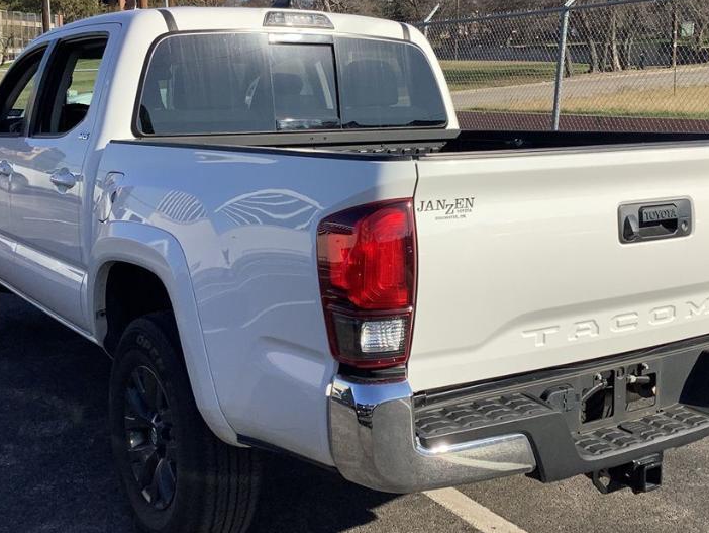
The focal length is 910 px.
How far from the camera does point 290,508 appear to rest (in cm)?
375

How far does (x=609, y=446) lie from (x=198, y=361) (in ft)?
4.42

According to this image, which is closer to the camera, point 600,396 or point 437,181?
point 437,181

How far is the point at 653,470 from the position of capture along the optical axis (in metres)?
3.07

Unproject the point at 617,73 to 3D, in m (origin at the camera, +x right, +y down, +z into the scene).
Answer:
(3.86, -2.83, 13.17)

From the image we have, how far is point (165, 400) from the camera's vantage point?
3273mm

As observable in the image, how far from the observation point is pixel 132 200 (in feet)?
11.3

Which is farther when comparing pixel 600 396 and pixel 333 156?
pixel 600 396

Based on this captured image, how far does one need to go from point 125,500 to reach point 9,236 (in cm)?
182

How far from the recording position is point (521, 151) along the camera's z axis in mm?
2625

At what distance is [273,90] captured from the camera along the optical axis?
4.27m

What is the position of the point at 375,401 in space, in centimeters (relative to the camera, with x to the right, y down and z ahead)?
(6, 36, 245)

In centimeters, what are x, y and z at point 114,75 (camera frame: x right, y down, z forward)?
(-103, -82, 388)

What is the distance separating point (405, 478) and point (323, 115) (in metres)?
2.34

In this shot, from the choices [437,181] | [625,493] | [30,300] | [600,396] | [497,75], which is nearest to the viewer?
[437,181]

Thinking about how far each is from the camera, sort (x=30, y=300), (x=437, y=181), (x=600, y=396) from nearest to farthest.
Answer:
(x=437, y=181)
(x=600, y=396)
(x=30, y=300)

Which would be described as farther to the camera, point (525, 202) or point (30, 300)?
point (30, 300)

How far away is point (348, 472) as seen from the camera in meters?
2.57

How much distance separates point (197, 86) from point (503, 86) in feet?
37.2

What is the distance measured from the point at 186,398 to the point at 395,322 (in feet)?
3.28

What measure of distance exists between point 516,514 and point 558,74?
6954 mm

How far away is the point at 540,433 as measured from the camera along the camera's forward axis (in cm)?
267

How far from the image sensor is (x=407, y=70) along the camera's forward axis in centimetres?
475
